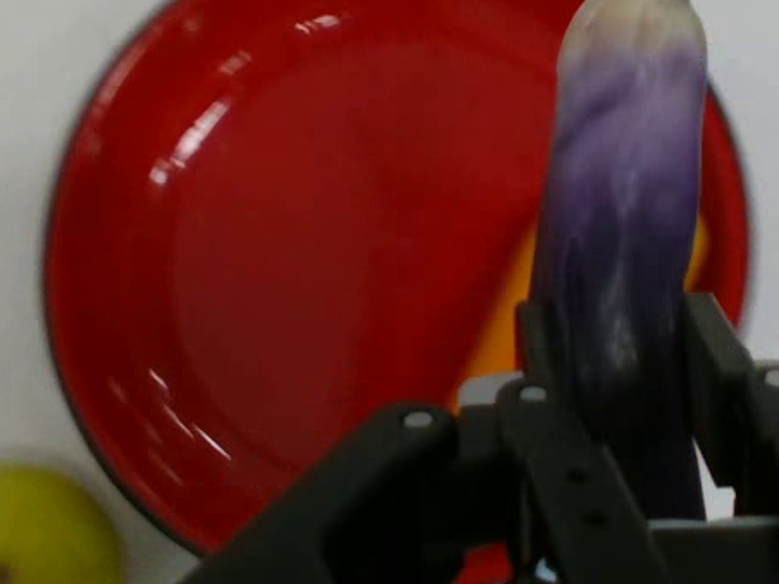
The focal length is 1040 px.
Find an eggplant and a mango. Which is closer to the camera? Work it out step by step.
Eggplant: pixel (623, 186), depth ≈ 17.7 cm
Mango: pixel (495, 324), depth ≈ 37.4 cm
Compare the depths: 17.7 < 37.4
Closer: eggplant
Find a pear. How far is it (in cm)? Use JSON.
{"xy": [4, 557], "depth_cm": 31.8}
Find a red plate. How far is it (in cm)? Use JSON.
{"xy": [316, 271], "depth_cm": 38.6}
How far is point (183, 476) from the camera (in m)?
0.365
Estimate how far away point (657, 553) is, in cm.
10.4
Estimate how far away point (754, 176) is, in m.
0.390
